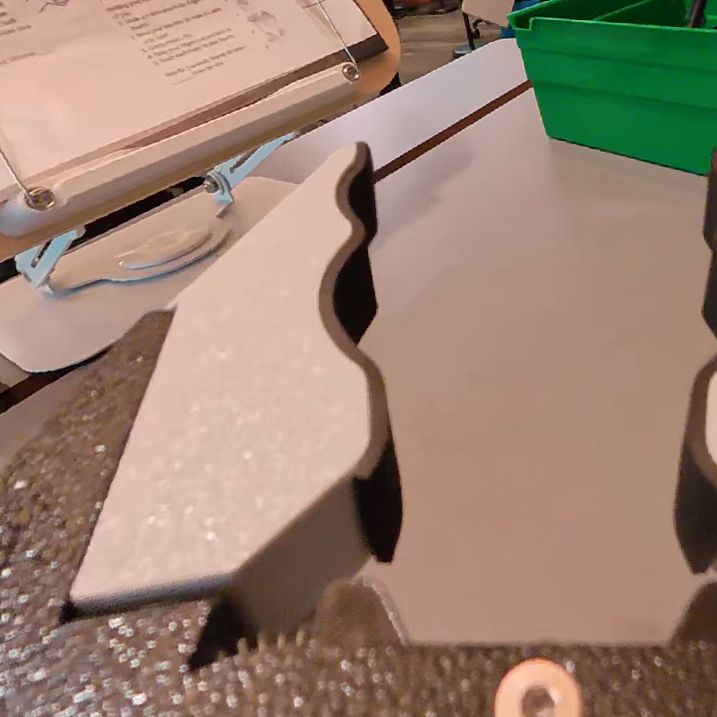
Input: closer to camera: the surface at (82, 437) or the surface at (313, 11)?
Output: the surface at (82, 437)
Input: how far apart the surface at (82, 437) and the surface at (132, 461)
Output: 7 mm
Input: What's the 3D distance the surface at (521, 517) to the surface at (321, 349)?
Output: 189 mm
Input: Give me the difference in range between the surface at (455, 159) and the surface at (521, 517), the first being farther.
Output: 297 mm
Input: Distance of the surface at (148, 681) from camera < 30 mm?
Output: no
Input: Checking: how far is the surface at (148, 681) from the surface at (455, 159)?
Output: 532 mm
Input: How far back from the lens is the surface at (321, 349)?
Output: 91 mm
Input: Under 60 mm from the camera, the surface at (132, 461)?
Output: no
